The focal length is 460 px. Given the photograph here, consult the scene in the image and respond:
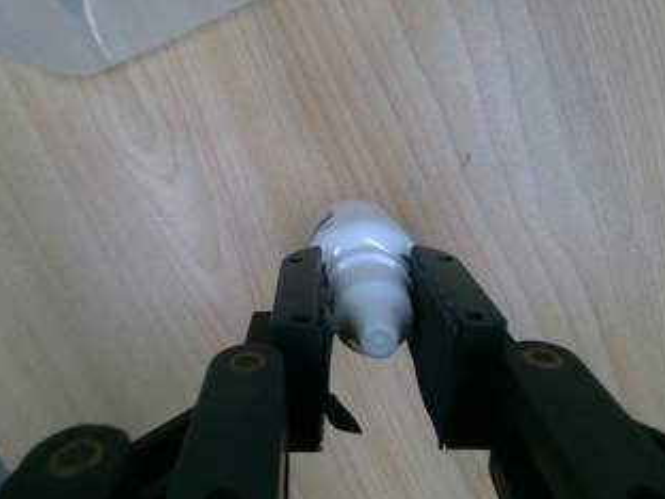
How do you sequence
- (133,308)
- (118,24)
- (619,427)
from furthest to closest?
(133,308), (118,24), (619,427)

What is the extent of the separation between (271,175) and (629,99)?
133 millimetres

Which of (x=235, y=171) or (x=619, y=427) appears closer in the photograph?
(x=619, y=427)

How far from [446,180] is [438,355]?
103 mm

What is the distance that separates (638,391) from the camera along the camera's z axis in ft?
0.638

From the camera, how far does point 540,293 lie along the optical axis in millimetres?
183

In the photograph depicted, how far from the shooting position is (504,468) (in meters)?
0.072

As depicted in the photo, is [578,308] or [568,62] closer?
[568,62]

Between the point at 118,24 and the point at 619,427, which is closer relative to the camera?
the point at 619,427

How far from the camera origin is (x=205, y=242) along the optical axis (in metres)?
0.173

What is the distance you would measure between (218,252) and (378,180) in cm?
6.6

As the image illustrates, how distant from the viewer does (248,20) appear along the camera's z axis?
0.518 ft

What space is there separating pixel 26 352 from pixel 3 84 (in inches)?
3.95

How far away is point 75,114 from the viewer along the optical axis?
0.530 feet

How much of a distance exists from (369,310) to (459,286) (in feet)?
0.058

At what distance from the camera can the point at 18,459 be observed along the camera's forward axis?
0.616ft

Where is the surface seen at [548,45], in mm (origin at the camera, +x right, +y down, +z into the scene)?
(76, -72, 164)

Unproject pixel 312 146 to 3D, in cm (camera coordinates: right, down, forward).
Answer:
(-0.7, -3.7, 16.7)

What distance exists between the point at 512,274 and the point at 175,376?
0.139 m

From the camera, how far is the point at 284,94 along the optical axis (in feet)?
0.536

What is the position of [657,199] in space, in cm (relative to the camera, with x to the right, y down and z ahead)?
(12.4, -1.9, 17.7)

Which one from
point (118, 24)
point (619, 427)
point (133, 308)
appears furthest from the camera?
point (133, 308)

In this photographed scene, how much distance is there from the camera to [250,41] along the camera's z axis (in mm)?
159
